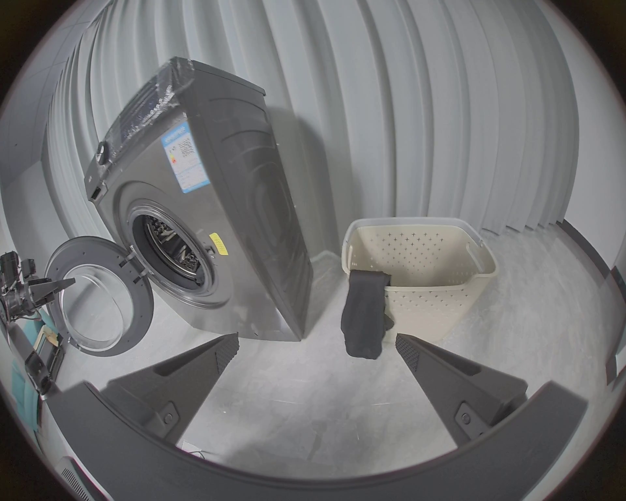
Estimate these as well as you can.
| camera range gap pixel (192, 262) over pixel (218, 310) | 9.1 cm |
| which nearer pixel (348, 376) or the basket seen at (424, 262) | pixel (348, 376) |
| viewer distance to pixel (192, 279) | 53.3 cm |
